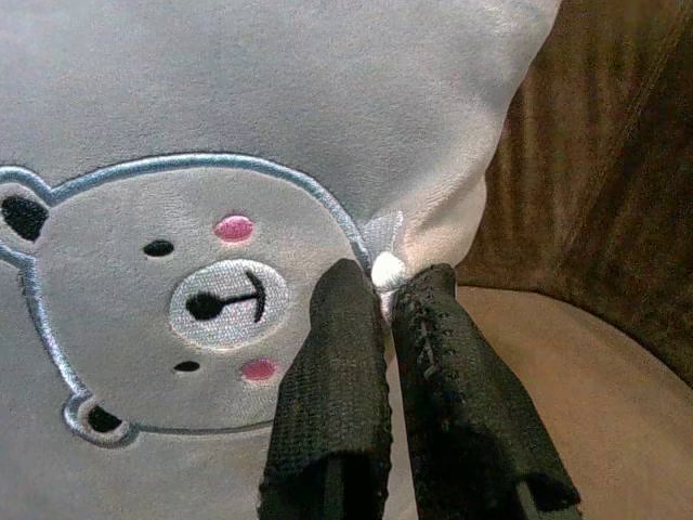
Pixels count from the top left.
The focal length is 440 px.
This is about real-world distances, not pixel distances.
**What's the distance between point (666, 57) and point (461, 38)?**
roughly 34.0 centimeters

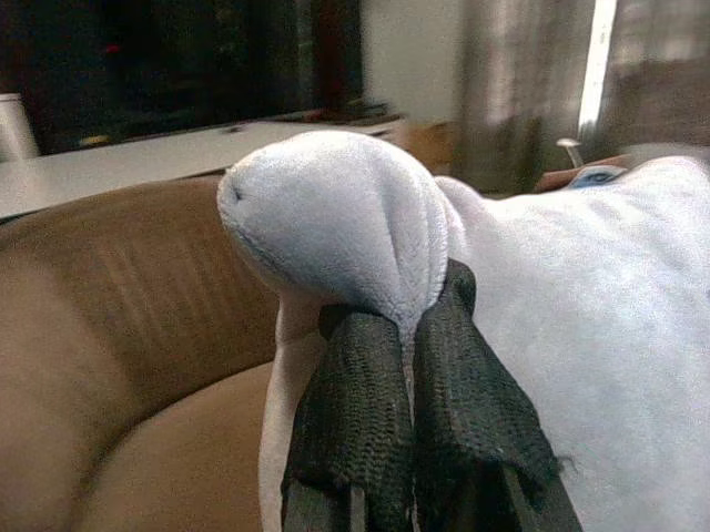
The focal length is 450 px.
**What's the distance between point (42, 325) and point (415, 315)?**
roughly 67.2 centimeters

